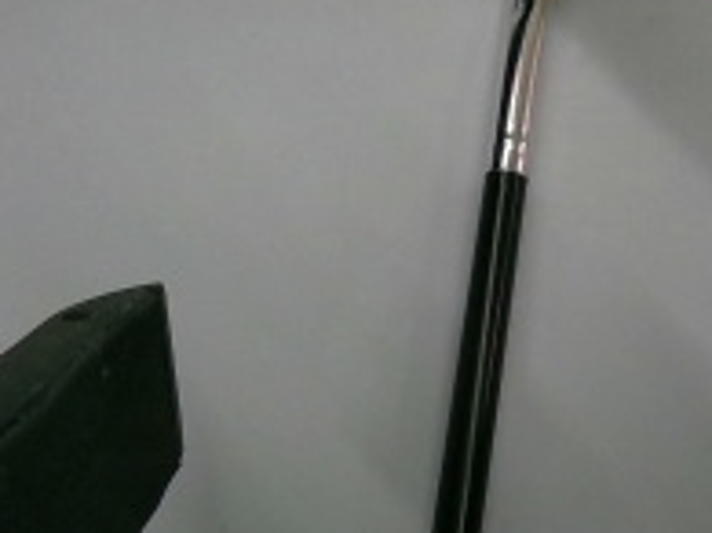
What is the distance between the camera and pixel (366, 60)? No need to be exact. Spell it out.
Six inches.

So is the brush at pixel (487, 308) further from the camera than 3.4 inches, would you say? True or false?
True.

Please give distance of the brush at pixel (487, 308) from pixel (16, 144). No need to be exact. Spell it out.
Four inches.

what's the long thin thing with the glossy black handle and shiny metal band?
looks like a brush

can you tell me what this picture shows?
a thin black-handled tool with a silver metal part lies on a plain grey surface, with a dark gripper finger poking in at the lower left.

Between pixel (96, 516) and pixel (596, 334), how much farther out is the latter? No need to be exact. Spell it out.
Two inches.

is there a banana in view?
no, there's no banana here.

